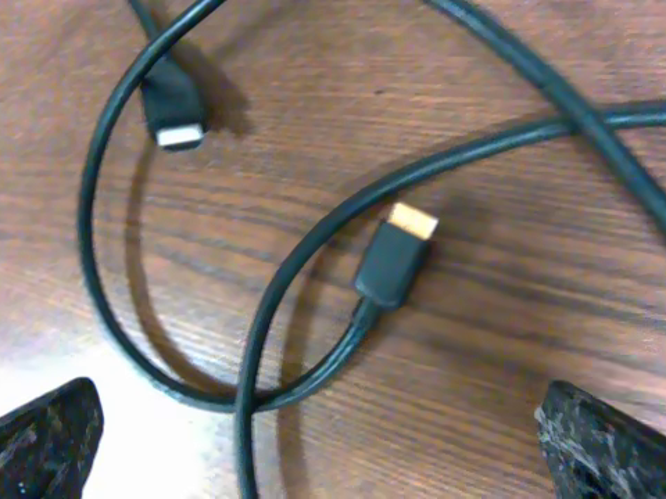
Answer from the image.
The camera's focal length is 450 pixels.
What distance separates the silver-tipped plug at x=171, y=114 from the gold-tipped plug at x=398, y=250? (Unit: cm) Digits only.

9.2

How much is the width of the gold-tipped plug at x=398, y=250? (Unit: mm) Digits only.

15

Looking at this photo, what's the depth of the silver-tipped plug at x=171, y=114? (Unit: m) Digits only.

0.155

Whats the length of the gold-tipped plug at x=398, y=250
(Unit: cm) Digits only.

2.8

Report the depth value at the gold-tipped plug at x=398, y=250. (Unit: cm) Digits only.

12.2

